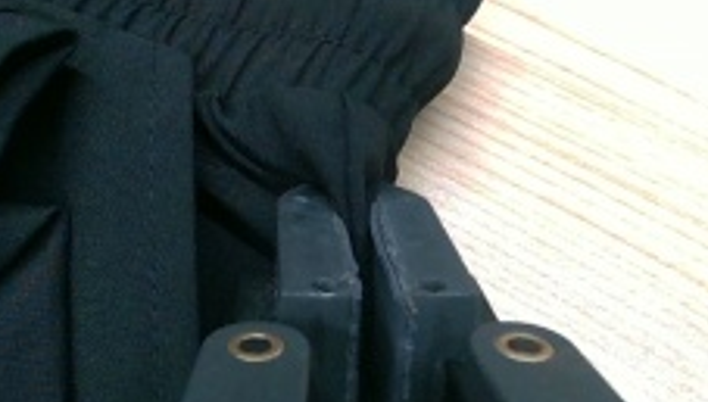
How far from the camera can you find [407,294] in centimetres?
8.1

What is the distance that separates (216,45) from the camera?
0.163 metres

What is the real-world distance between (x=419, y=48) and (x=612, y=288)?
0.065 meters

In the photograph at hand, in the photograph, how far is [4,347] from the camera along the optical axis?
0.095 meters

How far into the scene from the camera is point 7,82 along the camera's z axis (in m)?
0.119

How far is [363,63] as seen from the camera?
152 millimetres

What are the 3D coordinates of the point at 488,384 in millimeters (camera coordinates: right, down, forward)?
(13, 18, 68)

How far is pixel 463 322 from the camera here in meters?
0.081

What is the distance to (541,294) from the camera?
0.148 metres

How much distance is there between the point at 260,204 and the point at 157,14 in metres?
0.065

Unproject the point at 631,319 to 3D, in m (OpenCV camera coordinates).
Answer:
(0.056, 0.024, 0.144)

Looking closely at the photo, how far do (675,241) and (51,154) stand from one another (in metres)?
0.128

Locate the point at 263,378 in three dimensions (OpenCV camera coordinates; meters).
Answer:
(-0.009, 0.018, 0.067)

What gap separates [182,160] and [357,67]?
0.160 ft

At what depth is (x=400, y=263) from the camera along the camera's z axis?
87mm

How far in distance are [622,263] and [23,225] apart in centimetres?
11.9

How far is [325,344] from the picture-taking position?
8.3 centimetres
